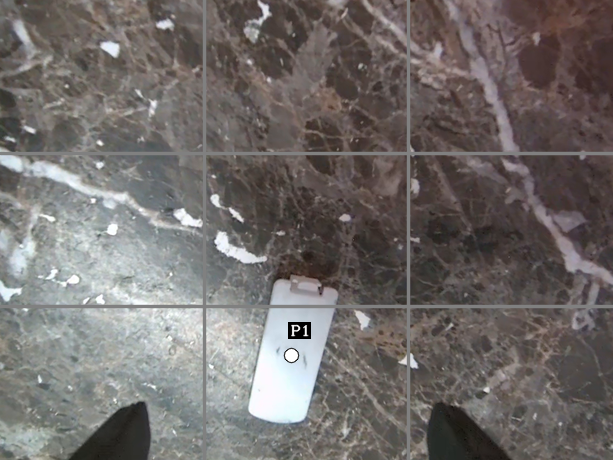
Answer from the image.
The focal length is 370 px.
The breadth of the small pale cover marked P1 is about 2.5cm.
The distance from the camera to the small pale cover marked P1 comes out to 14.5cm.
